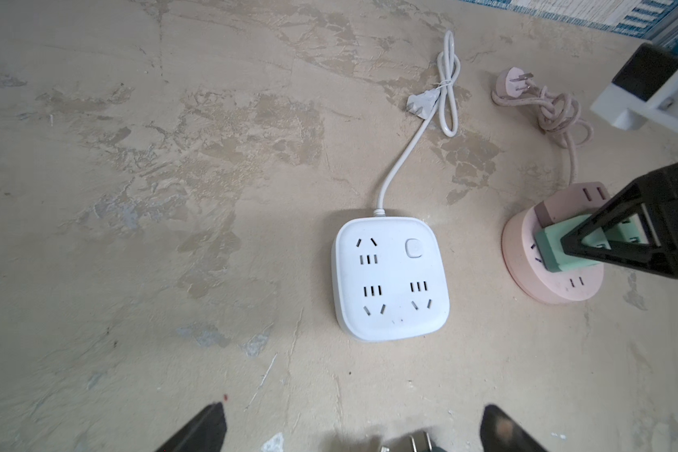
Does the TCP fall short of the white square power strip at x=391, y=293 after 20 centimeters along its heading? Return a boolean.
False
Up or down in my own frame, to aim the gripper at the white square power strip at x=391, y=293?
Down
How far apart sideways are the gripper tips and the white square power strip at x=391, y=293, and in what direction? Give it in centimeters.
Right 3.4 centimeters
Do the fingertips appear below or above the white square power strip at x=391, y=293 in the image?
Below
